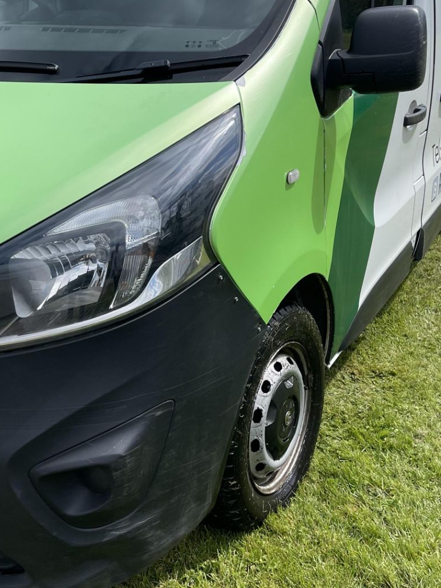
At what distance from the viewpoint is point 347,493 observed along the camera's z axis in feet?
9.12

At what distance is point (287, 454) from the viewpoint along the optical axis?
8.70 ft

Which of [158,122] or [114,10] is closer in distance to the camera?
[158,122]

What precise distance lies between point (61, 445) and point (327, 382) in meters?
1.97

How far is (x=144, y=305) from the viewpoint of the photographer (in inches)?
70.3

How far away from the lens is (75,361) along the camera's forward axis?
5.70ft

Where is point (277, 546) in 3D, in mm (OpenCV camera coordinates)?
(173, 765, 2508)

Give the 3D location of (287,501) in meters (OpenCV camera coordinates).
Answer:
(0.22, 0.67, 2.69)

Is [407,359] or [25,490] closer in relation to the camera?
[25,490]

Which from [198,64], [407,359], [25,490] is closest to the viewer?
[25,490]

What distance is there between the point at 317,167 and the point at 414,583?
4.07 ft

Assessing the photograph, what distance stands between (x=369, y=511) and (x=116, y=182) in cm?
148

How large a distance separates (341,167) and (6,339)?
128 centimetres

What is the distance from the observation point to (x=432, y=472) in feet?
9.56

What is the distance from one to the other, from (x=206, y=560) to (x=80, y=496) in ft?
2.54

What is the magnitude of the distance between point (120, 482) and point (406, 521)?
121cm

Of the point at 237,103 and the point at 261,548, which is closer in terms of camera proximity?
the point at 237,103

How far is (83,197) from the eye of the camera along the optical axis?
5.84 ft

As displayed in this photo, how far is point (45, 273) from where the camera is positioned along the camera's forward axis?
173cm

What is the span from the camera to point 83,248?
1752mm

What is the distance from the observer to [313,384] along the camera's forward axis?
8.77ft

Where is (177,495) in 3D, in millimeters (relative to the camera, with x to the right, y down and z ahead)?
(-103, 484, 1979)

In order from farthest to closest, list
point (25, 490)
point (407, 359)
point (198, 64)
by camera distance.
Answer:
point (407, 359)
point (198, 64)
point (25, 490)
